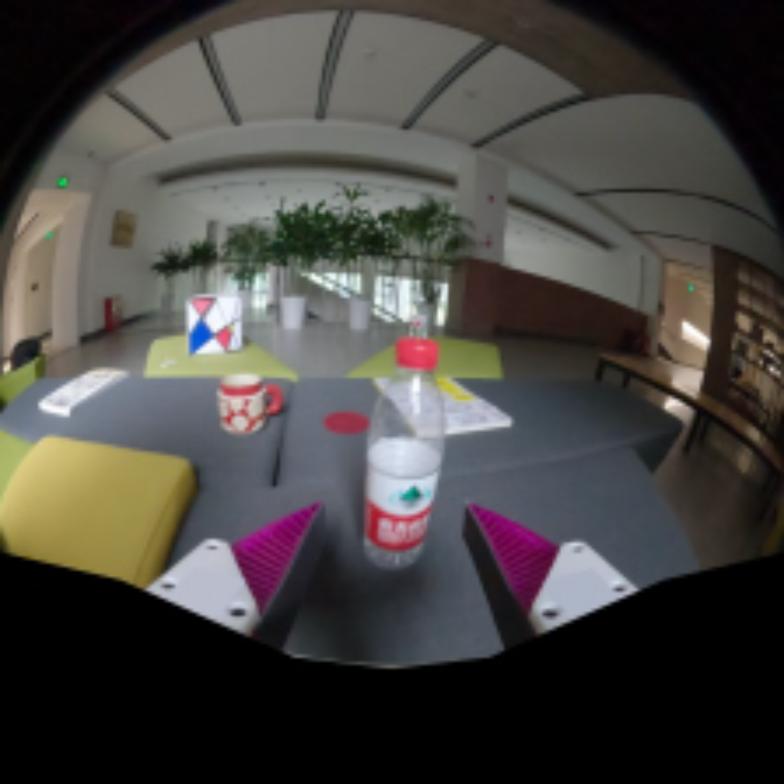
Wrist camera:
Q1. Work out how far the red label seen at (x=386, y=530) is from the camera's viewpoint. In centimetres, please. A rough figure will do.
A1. 26 cm

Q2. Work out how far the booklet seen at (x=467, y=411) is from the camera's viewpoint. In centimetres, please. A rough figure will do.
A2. 68 cm

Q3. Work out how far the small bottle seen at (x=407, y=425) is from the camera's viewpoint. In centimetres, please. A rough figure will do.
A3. 23 cm

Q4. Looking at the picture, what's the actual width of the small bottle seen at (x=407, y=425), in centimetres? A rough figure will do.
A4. 6 cm

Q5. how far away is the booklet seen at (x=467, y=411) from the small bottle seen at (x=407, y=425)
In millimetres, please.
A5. 479 mm

